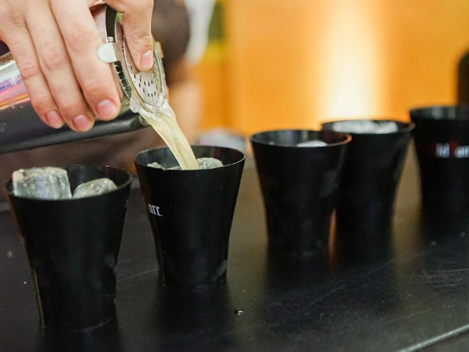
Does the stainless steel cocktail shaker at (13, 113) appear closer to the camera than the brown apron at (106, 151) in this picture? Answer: Yes
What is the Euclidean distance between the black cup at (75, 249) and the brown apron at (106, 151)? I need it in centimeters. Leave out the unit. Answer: 55.7
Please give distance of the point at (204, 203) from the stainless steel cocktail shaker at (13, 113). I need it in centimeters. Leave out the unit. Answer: 16.9
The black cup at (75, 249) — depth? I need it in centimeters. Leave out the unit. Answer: 61.2
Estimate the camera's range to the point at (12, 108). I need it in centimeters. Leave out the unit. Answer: 69.8
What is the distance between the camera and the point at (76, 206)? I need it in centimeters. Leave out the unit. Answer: 59.9
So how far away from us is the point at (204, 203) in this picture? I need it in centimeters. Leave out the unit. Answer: 66.1
